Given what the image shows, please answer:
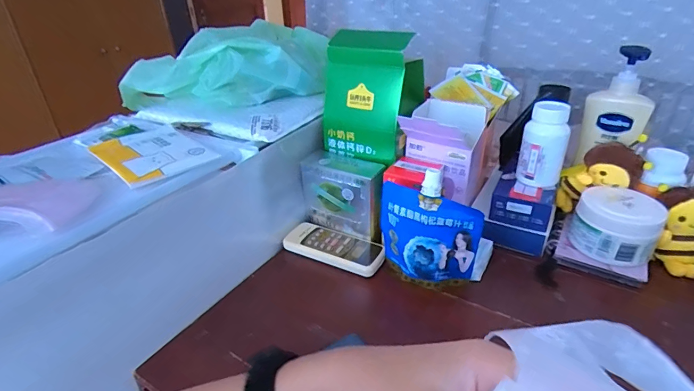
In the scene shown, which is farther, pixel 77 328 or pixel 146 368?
pixel 146 368

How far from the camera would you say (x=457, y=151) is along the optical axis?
1.601 ft

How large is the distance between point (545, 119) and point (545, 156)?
0.047m

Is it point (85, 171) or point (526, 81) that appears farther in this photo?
point (526, 81)

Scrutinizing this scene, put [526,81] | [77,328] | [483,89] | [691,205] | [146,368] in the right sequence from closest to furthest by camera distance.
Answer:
[77,328] < [146,368] < [691,205] < [483,89] < [526,81]

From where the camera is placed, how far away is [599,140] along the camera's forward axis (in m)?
0.532

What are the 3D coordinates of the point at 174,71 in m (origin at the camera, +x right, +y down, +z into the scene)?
(-0.246, -0.178, 0.570)

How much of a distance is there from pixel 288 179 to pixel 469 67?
0.312 metres

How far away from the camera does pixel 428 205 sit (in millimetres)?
426

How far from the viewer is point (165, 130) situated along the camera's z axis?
51.6 cm

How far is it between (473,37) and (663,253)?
0.433 metres

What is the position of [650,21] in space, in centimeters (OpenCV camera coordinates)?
(42.6, -24.5, 56.2)

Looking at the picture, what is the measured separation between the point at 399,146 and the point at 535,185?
18.3 cm

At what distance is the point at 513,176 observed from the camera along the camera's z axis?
54.4 centimetres

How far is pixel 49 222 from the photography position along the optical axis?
322mm

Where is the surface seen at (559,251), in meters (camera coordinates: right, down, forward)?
(0.267, 0.071, 0.502)

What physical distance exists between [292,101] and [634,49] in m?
0.443

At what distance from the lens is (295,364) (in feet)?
0.731

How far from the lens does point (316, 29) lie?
85.0cm

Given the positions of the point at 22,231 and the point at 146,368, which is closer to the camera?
the point at 22,231

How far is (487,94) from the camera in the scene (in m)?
0.570

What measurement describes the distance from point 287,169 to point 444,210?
0.211 m

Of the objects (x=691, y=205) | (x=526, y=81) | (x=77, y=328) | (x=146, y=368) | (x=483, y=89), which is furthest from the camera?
(x=526, y=81)
